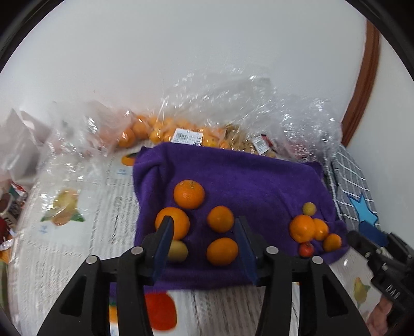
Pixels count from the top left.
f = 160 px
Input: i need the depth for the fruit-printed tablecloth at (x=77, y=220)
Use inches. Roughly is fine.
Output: By my estimate, the fruit-printed tablecloth at (x=77, y=220) is 7 inches from the camera.
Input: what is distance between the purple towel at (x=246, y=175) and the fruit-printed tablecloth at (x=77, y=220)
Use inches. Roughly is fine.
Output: From the purple towel at (x=246, y=175) to the fruit-printed tablecloth at (x=77, y=220) it is 11 inches.
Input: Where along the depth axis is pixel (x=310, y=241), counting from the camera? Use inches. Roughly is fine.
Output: Relative to the camera, pixel (x=310, y=241) sits at a depth of 8 inches.
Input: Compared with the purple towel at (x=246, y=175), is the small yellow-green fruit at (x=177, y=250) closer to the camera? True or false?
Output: True.
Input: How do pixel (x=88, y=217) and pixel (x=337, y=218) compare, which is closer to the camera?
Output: Between pixel (x=337, y=218) and pixel (x=88, y=217), the nearer to the camera turns out to be pixel (x=88, y=217).
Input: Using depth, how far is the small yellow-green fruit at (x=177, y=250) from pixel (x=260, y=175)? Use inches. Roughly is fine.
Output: The Euclidean distance from the small yellow-green fruit at (x=177, y=250) to pixel (x=260, y=175) measures 8 inches.
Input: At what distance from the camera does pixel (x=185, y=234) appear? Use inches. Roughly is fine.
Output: The distance from the camera to pixel (x=185, y=234) comes out to 7 inches.
